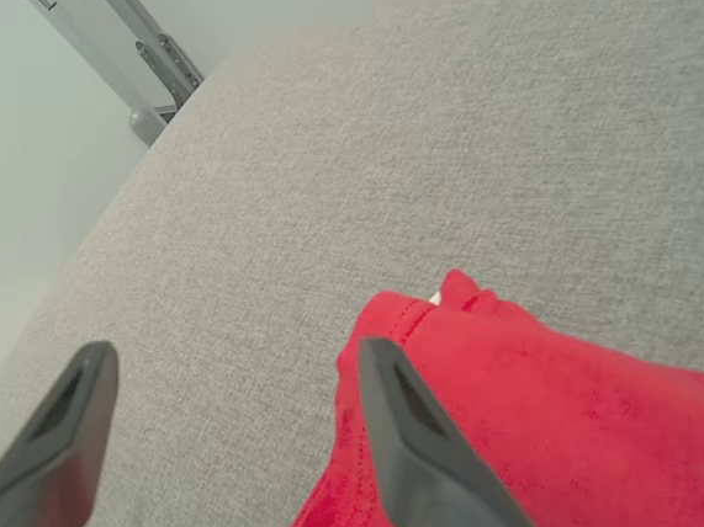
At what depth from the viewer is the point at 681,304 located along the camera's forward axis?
0.627ft

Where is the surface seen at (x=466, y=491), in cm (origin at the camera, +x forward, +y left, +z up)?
(7.5, -1.3, -2.7)

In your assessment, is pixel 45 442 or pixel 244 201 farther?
pixel 244 201

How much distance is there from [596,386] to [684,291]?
6.2 centimetres

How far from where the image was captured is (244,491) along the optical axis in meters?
0.225

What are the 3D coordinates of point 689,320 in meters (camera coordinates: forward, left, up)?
(0.187, -0.090, -0.016)

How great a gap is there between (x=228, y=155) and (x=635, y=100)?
0.227 meters

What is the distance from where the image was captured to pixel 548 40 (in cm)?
29.4

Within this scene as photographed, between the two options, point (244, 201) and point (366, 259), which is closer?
point (366, 259)

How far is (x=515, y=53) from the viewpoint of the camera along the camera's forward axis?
11.82 inches

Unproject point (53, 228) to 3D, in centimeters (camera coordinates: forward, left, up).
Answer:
(67.9, 35.3, 4.5)

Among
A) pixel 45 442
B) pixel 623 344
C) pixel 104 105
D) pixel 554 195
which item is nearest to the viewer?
pixel 45 442

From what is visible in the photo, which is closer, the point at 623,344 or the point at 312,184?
the point at 623,344

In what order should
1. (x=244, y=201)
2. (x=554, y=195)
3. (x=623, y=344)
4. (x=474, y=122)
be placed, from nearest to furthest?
(x=623, y=344)
(x=554, y=195)
(x=474, y=122)
(x=244, y=201)

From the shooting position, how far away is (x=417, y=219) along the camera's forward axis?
0.263 metres

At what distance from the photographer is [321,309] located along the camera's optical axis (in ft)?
0.850

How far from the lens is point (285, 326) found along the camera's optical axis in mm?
264

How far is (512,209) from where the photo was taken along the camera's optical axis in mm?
241

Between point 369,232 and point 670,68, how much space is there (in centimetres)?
12.0

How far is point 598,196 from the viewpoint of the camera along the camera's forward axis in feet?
0.745

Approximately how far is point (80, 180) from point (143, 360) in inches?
19.33

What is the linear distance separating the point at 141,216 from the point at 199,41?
72.8 cm
